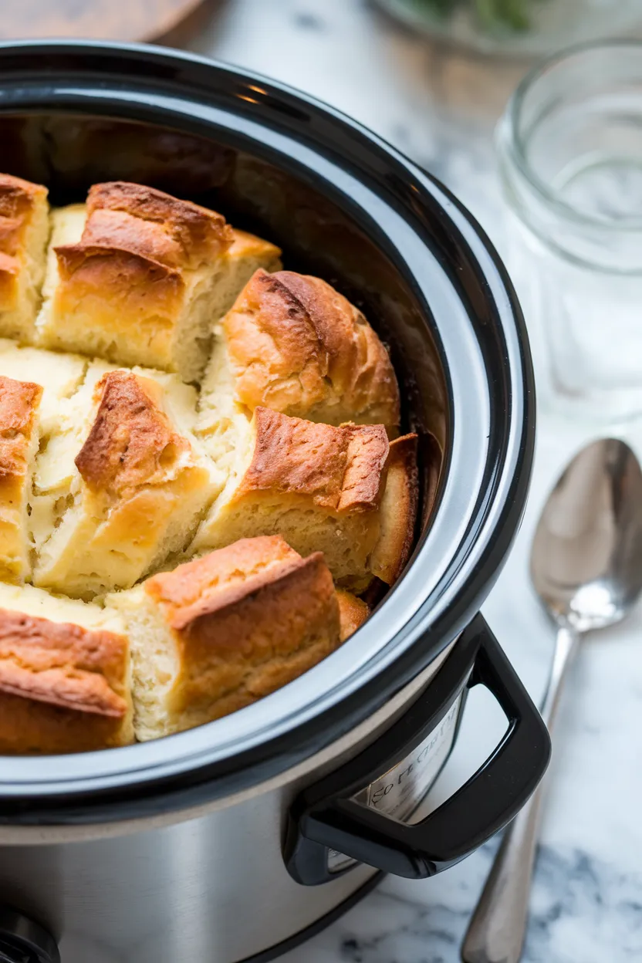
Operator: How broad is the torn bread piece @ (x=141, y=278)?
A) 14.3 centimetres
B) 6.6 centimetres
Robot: B
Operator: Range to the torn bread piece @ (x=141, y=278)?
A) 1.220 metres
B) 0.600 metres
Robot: B
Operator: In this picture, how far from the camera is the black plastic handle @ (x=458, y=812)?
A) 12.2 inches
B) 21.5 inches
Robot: B
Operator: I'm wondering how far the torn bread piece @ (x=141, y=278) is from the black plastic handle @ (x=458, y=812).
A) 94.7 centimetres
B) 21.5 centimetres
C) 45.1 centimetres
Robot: B
